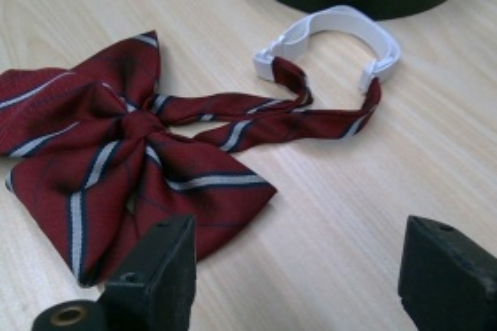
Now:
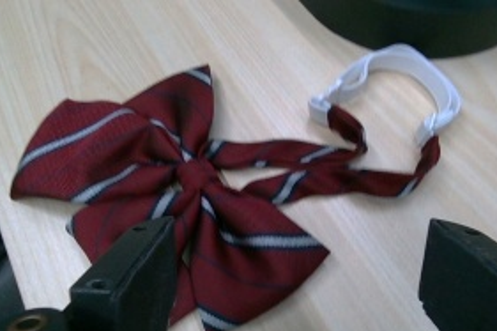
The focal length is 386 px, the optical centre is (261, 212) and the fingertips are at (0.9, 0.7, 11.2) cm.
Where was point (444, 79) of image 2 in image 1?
[383, 32]
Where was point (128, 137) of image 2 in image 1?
[71, 93]
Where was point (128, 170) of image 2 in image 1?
[71, 126]
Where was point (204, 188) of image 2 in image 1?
[148, 136]
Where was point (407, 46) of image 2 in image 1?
[347, 6]
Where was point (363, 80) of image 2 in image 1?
[305, 36]
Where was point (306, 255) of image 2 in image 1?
[254, 192]
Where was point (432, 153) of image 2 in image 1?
[374, 94]
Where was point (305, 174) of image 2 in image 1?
[251, 121]
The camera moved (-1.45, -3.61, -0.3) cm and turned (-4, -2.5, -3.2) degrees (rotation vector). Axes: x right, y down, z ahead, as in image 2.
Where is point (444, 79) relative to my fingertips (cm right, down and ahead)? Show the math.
Same point in image 1: (383, 32)
Lens distortion: small
With the camera's turn undone = (383, 32) rotated by (4, 2.5, 3.2) degrees = (418, 3)
Parallax in y = 3 − 79 = -76 px
Pixels from centre = 3 − 212 = -209 px
Depth = (focal length × move down − pixels from centre × move ahead) / parallax = (386 × (-3.61) − (-209) × (-0.3)) / (-76) = (-1393.46 − 62.7) / (-76) = -1456.16 / (-76) = 19.2 cm
Right of the camera = (x − centre x) × depth / focal length = (444 − 261) × 19.2 / 386 = 9.1 cm
Down from the camera = (y − centre y) × depth / focal length = (79 − 212) × 19.2 / 386 = -6.6 cm
Offset = (right, down, depth) − fingertips = (9.1, -6.6, 19.2) − (0.9, 0.7, 11.2) = (8.2, -7.3, 8.0) cm
Between the fingers? no
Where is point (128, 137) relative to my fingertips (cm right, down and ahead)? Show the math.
Same point in image 1: (71, 93)
Lens distortion: small
With the camera's turn undone = (71, 93) rotated by (4, 2.5, 3.2) degrees = (95, 55)
Parallax in y = 55 − 137 = -82 px
Pixels from centre = 55 − 212 = -157 px
Depth = (focal length × move down − pixels from centre × move ahead) / parallax = (386 × (-3.61) − (-157) × (-0.3)) / (-82) = (-1393.46 − 47.1) / (-82) = -1440.56 / (-82) = 17.6 cm
Right of the camera = (x − centre x) × depth / focal length = (128 − 261) × 17.6 / 386 = -6.1 cm
Down from the camera = (y − centre y) × depth / focal length = (137 − 212) × 17.6 / 386 = -3.4 cm
Offset = (right, down, depth) − fingertips = (-6.1, -3.4, 17.6) − (0.9, 0.7, 11.2) = (-7.0, -4.1, 6.4) cm
Between the fingers? no
